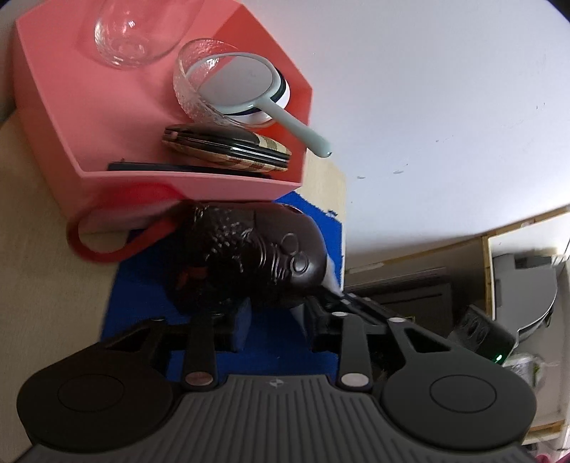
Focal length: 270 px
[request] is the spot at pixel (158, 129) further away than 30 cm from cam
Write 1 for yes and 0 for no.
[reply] 0
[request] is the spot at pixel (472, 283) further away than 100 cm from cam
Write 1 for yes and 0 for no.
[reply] 0
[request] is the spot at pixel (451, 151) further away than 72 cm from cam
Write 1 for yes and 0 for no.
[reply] 0
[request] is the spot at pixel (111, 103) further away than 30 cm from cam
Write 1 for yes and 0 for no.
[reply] 0
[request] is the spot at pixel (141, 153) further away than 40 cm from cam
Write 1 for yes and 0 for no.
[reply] 0
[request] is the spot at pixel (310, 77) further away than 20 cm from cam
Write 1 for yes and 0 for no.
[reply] 1
